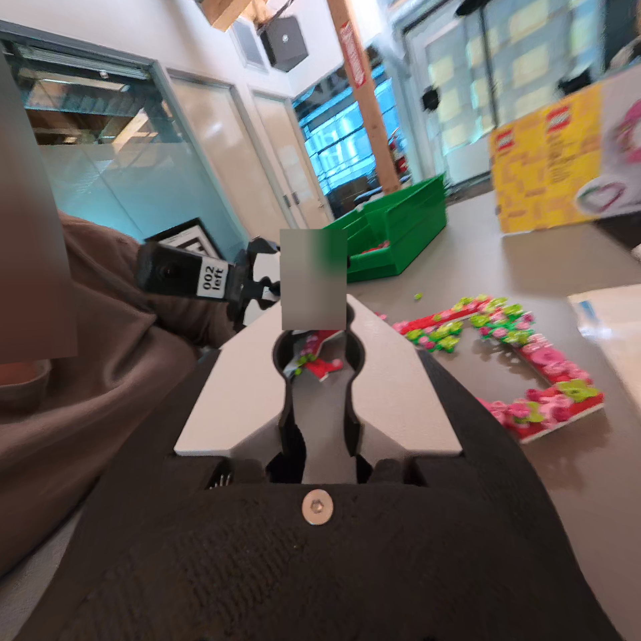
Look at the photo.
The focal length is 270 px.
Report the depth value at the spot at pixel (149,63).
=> Around 2.12m.
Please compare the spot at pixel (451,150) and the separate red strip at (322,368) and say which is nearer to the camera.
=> The separate red strip at (322,368) is closer to the camera.
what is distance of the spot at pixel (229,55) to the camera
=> Somewhere near 2.90m.
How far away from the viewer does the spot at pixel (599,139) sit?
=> Estimated at 0.29m.
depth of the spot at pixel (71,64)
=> Maybe 1.79m.
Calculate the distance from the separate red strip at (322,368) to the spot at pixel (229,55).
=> Around 4.04m.
